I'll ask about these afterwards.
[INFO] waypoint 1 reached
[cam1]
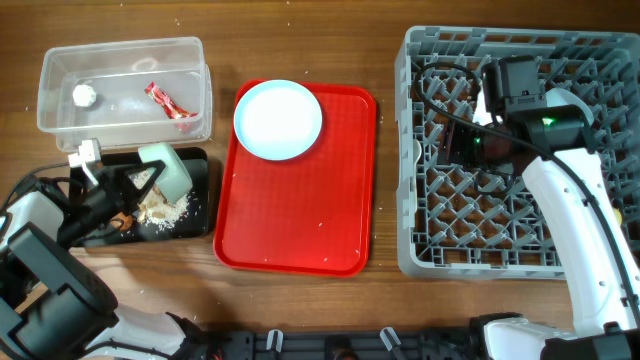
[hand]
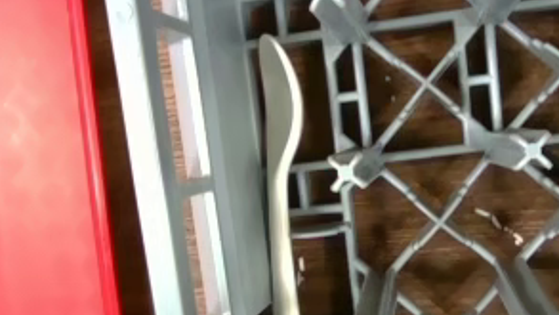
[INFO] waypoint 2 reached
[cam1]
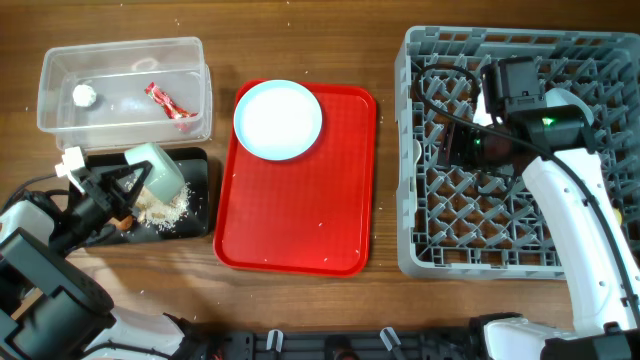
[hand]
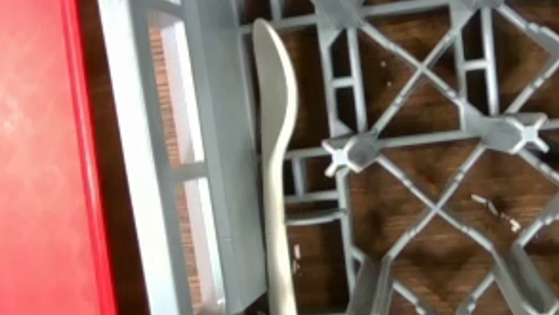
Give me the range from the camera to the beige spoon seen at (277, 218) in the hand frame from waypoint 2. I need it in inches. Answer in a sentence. That's 9.9 inches.
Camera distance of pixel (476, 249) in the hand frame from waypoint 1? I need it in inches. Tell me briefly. Maybe 9.9 inches.
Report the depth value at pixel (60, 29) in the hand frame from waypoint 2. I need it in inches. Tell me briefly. 11.6 inches from the camera.
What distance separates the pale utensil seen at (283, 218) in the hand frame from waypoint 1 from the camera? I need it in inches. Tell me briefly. Maybe 10.0 inches.
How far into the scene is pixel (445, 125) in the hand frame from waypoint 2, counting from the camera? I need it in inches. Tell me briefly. About 9.9 inches from the camera.
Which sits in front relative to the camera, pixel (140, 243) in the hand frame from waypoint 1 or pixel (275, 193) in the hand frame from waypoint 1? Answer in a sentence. The nearer one is pixel (275, 193) in the hand frame from waypoint 1.
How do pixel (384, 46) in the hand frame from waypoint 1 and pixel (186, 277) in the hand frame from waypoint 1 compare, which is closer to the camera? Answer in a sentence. Pixel (186, 277) in the hand frame from waypoint 1 is in front.
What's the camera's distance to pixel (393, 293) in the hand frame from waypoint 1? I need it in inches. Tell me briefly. About 9.4 inches from the camera.
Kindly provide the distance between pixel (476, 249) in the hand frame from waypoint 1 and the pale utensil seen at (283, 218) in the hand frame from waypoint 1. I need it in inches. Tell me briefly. Best guess: 3.2 inches.
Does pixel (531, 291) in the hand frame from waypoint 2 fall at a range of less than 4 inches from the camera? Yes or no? no
